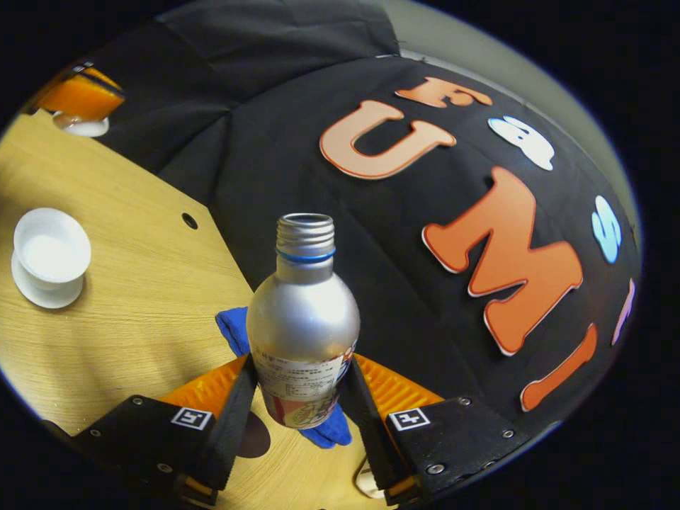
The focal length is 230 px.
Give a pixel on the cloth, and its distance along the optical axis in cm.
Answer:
(233, 329), 26.0 cm

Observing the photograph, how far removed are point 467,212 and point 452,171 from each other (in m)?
0.109

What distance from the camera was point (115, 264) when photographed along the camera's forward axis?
0.178 metres

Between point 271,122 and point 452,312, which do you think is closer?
point 452,312

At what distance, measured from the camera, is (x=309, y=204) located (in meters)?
0.467

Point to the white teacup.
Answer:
(52,249)

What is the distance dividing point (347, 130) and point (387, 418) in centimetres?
60.8

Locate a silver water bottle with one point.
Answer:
(304,312)

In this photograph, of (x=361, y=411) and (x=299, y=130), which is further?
(x=299, y=130)

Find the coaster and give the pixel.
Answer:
(254,435)

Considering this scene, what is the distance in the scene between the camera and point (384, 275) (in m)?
0.404

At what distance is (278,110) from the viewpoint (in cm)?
52.7

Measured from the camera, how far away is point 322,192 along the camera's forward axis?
0.464 meters

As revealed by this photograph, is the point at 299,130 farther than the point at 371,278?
Yes

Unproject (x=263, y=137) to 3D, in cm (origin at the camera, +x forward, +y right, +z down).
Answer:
(52.5, -19.5, -37.7)

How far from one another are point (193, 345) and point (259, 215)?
36.7 cm

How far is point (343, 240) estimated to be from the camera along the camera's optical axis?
43.6cm

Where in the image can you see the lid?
(86,127)

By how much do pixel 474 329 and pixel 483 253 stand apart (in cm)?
15.2

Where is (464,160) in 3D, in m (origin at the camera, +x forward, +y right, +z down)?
(0.418, 0.294, -0.240)

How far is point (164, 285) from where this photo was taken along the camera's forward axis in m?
0.234

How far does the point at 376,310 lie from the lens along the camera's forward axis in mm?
395
